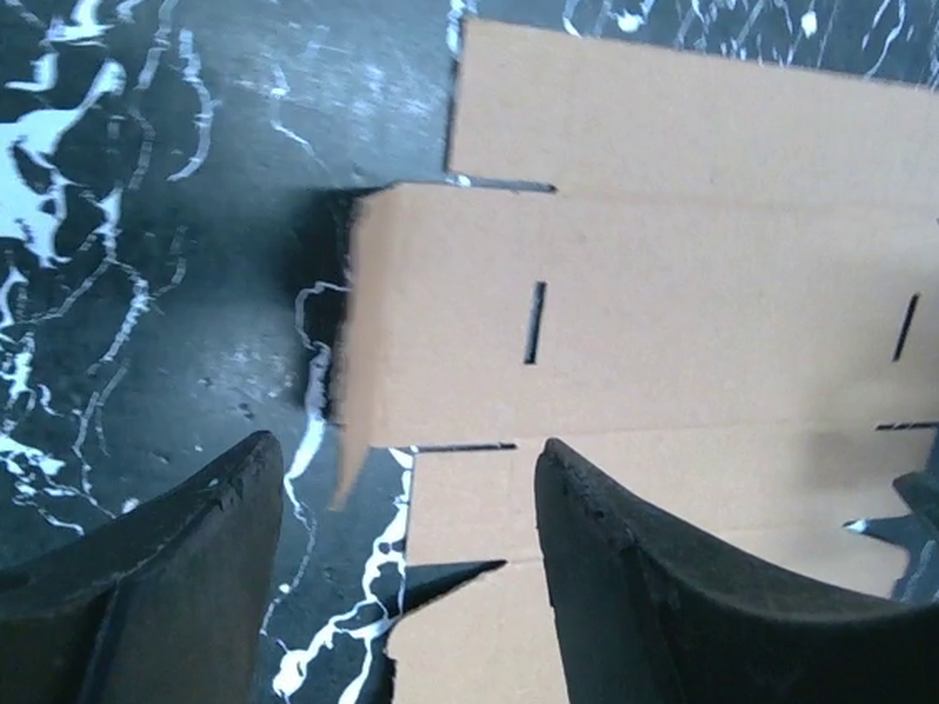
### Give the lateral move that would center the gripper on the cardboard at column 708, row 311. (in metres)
right: 0.113 metres

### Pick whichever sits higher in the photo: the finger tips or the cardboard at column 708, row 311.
the cardboard at column 708, row 311

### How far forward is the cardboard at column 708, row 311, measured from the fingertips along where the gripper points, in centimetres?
roughly 10.7 centimetres

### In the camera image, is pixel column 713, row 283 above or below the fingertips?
above

